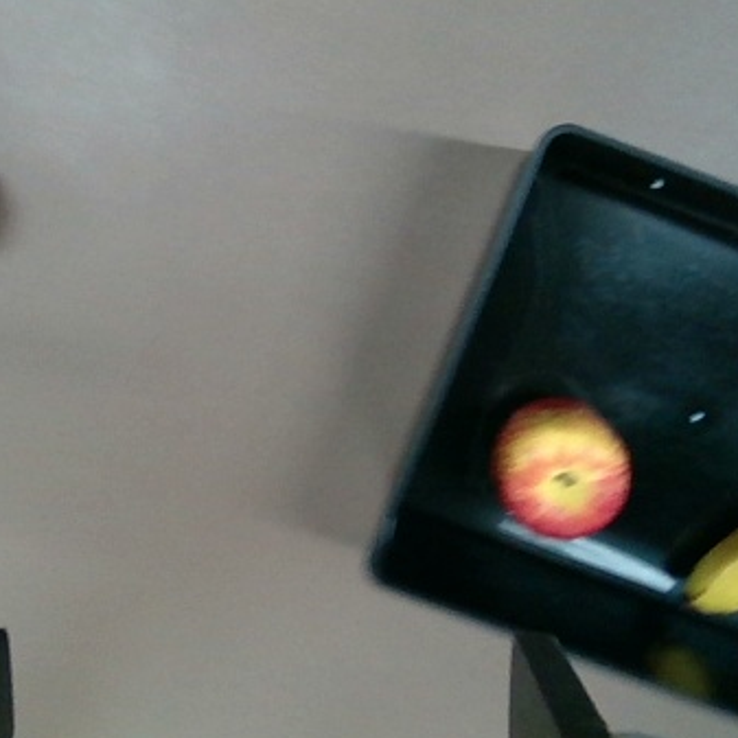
**To slide the tray at (640, 281) away from the centre of the photo, which side of it should you push on, right or left?**
Left.

**Cutting the print down the middle and keeping only the left piece, would you still have most of the tray at (640, 281)?**
No.

